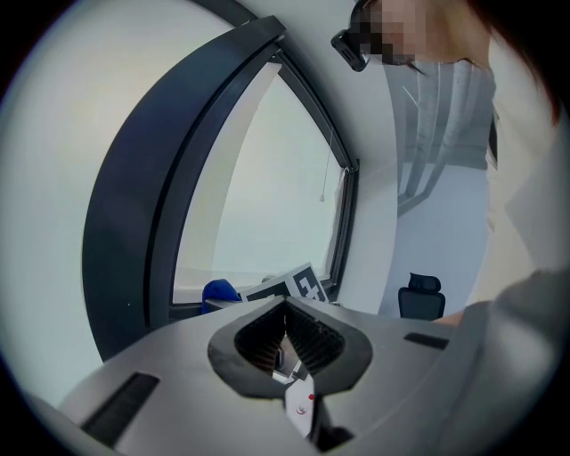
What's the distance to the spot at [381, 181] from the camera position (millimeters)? 737 millimeters
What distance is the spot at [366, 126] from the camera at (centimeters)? 54.7 centimeters
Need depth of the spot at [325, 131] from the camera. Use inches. 21.5 inches
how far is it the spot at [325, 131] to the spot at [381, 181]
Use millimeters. 501 millimeters
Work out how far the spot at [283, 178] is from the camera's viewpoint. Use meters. 0.432 meters
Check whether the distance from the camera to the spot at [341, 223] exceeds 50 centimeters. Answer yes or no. yes
